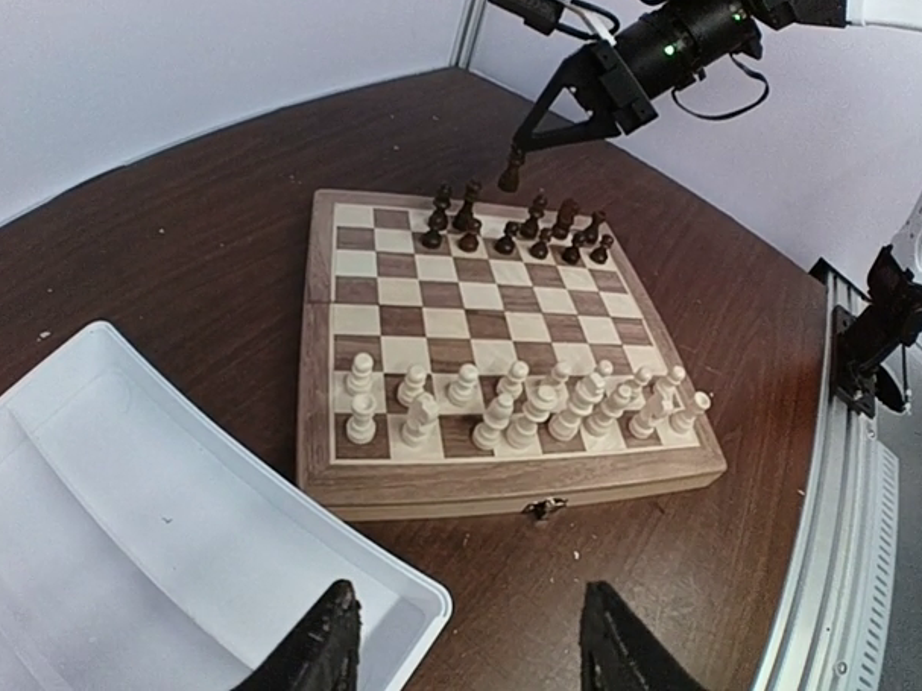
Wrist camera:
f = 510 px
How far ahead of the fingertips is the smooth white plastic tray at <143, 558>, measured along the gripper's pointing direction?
3.4 inches
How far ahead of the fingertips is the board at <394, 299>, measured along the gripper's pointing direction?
10.8 inches
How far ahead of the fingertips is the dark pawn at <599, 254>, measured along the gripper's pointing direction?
14.8 inches
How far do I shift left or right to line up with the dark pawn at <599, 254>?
4.5 inches right
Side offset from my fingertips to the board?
2.2 inches left
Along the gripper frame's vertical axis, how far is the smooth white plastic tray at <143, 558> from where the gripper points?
4.3 inches down
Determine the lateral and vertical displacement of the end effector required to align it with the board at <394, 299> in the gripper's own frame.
2.2 inches left; 1.3 inches down
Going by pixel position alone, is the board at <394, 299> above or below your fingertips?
above
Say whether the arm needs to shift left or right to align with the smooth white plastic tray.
left
